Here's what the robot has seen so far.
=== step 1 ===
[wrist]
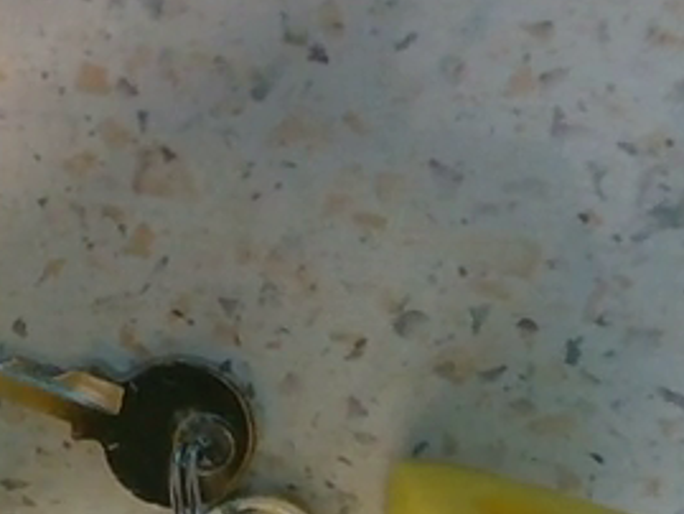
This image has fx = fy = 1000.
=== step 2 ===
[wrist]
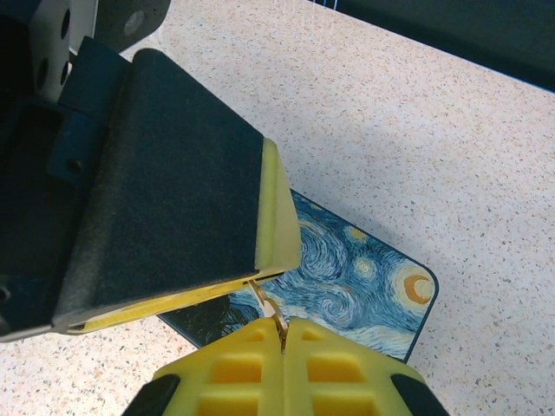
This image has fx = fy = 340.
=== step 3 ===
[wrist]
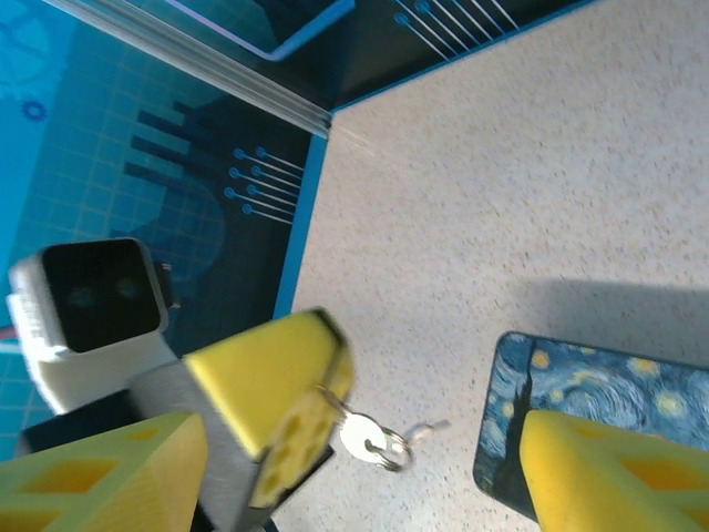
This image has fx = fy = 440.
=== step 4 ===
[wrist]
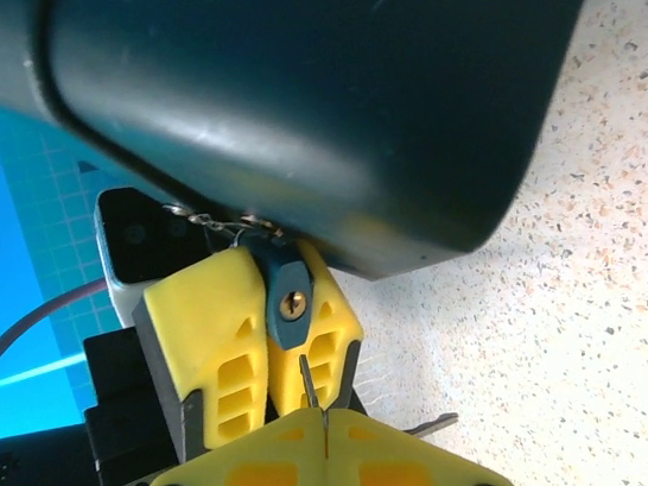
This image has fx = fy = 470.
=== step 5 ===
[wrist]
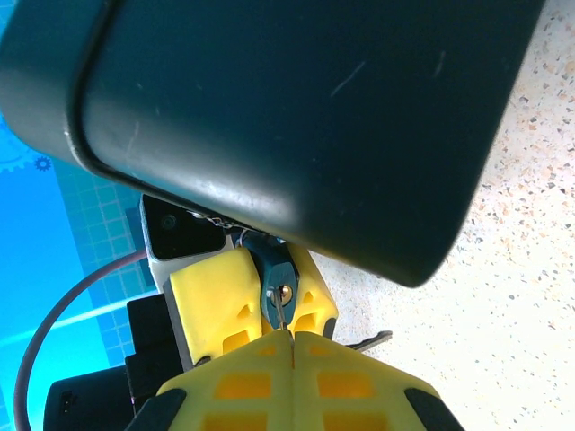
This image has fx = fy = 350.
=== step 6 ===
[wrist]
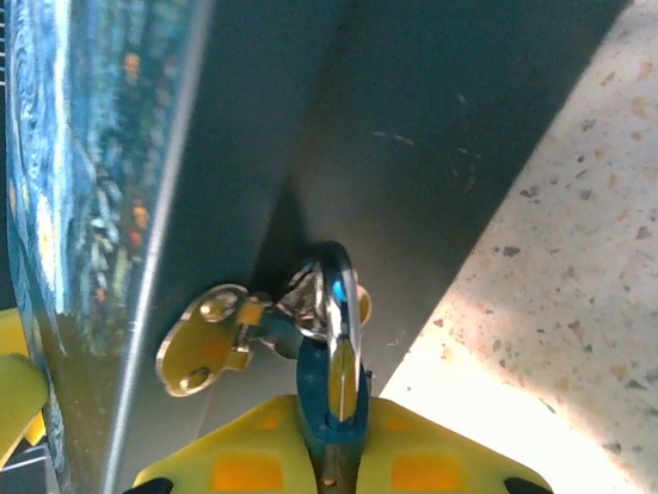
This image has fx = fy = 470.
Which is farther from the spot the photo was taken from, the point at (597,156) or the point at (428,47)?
point at (597,156)
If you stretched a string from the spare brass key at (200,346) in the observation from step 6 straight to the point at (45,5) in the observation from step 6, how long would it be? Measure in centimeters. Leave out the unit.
6.7
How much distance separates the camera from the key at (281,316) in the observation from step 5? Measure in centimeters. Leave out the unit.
12.0
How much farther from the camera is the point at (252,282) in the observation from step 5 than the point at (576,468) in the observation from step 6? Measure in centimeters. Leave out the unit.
2.9
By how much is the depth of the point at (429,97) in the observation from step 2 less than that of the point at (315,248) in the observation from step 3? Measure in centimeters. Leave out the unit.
32.9
